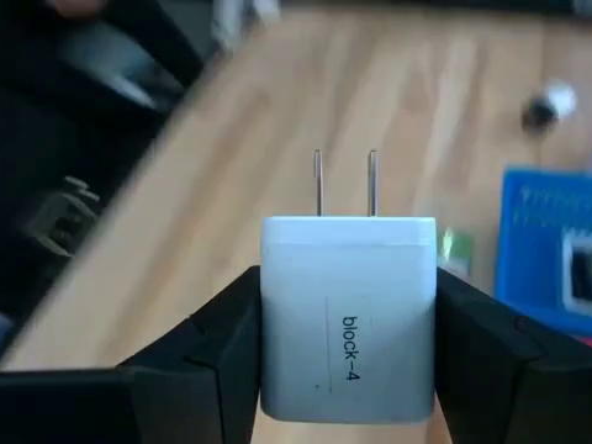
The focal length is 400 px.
Operator: Guess how far the spot at (512, 58) is from the lens. I need it in centimeters.
Robot: 43.5
Operator: What's the straight distance from the spot at (285, 405) over to the spot at (86, 315), in centimeters?
Robot: 30.8
Operator: how much farther is the spot at (551, 107) compared to the white charger block at (348, 313)
I need it in centimeters.
Robot: 27.0
Operator: does the spot at (285, 405) sit closer to the lens than the spot at (225, 149) does
(Y/N)
Robot: Y
Operator: The white charger block at (348, 313) from the spot at (225, 149), distance, in centimeters?
Robot: 35.8
Operator: How far is the spot at (551, 107) located from the spot at (513, 158), in centimeters?
Robot: 5.6
Operator: Checking: how far is the spot at (86, 315) from my camera right now, in centimeters?
Robot: 34.0
